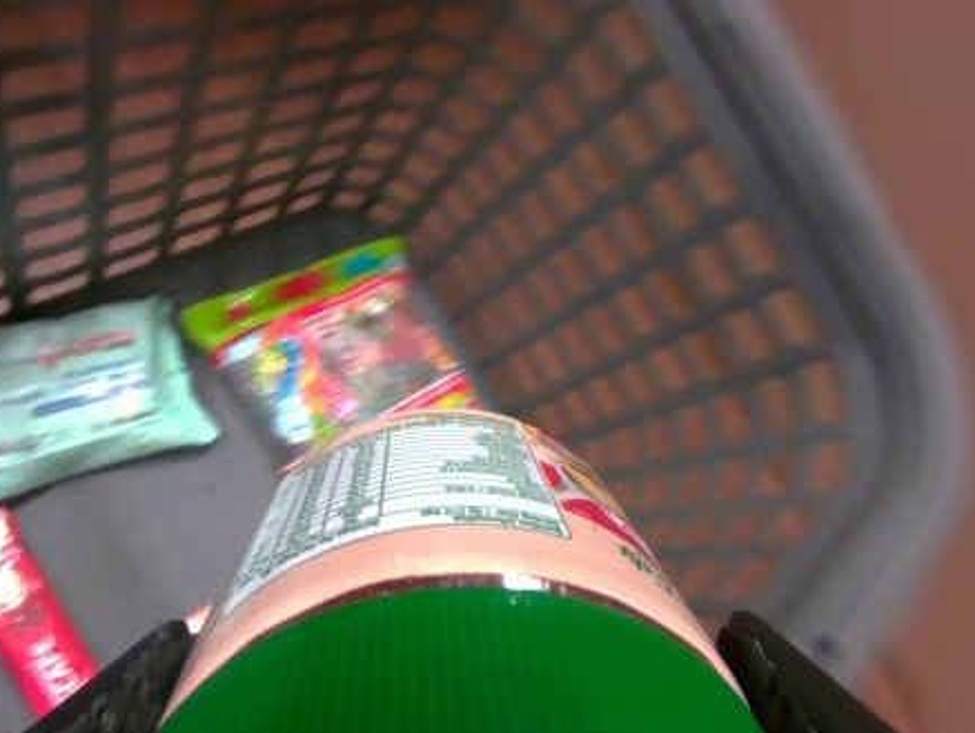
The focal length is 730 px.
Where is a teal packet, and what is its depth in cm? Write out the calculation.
Position in the image: (32, 402)
Opposite edges: (14, 326), (62, 477)
Apparent size = √((62 - 14)² + (477 - 326)²) = 158 px
Real size ≈ 7.1 cm
Depth = focal length · real size / apparent size = 730 · 7.1 / 158 = 32.8 cm
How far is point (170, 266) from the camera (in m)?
0.38
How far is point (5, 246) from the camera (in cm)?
29.0
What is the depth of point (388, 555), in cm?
7.5
